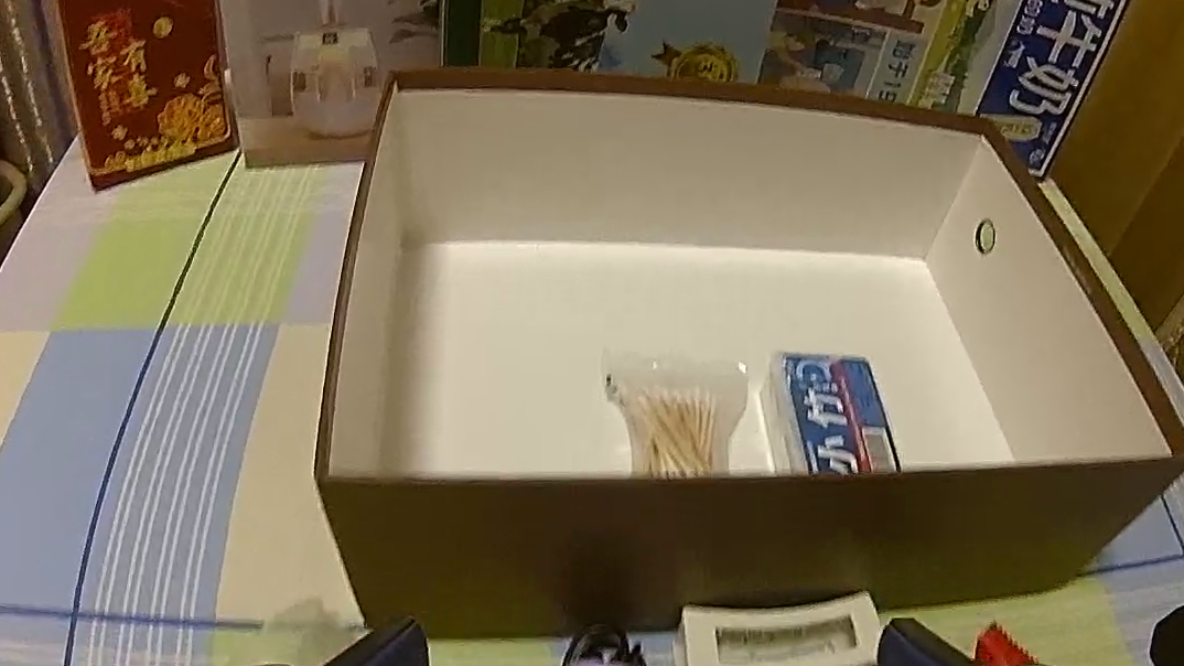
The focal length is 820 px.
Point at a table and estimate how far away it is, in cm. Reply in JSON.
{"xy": [126, 415], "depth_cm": 35.7}
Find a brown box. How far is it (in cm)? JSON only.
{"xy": [721, 552], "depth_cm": 29.0}
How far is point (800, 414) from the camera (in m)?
0.39
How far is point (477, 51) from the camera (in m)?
0.45
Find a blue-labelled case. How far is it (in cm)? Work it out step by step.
Location: (833, 428)
Opposite edges: (767, 413), (885, 413)
Size in the image = 885 - 767 = 118 px
Physical size ~ 5.9 cm
Distance = focal length * physical size / size in the image = 820 * 5.9 / 118 = 41.0 cm
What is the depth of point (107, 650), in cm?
28.8
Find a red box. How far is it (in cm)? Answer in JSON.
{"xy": [142, 56], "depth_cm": 39.6}
